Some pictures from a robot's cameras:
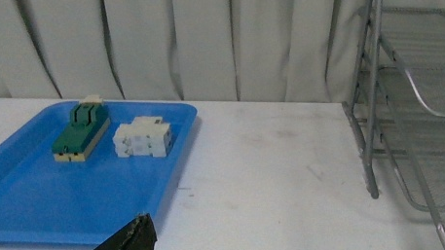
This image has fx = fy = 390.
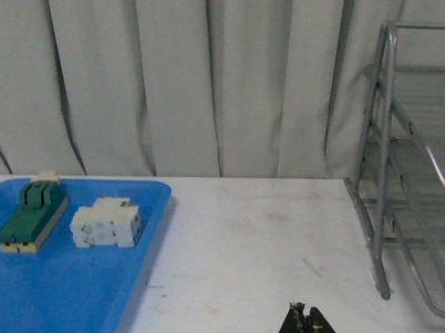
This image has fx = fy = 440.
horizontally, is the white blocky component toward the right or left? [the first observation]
Left.
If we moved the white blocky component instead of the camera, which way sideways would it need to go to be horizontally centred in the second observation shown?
Right.
